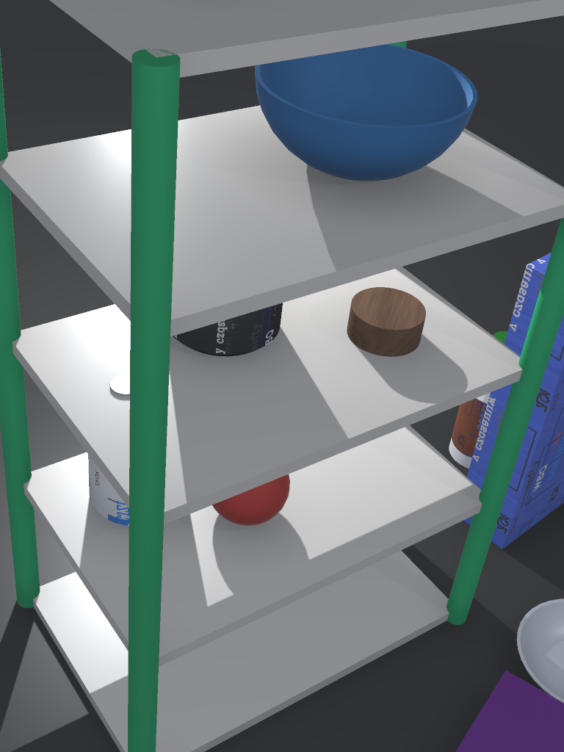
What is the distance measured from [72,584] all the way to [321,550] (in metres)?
0.250

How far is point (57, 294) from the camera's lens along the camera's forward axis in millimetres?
1253

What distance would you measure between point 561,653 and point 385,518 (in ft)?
0.742

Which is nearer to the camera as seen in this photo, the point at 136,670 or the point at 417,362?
the point at 136,670

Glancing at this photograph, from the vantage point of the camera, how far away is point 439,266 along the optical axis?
4.564ft

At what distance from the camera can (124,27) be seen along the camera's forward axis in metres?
0.448

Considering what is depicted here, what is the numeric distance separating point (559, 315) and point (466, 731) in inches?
13.75

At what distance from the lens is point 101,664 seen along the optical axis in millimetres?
830

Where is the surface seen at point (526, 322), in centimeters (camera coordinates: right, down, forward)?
(20.4, -4.5, 86.1)

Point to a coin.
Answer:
[120, 385]

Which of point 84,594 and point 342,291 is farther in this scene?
point 84,594

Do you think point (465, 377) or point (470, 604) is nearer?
point (465, 377)

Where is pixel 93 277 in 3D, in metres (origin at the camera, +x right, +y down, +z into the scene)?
(-0.101, -0.052, 0.551)

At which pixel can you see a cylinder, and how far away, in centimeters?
(385, 322), 72.9 centimeters

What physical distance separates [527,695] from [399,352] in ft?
1.000

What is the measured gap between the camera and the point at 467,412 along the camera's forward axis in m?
1.043

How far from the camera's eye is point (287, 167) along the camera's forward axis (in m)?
0.657

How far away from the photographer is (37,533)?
3.105 feet

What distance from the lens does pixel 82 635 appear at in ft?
2.788
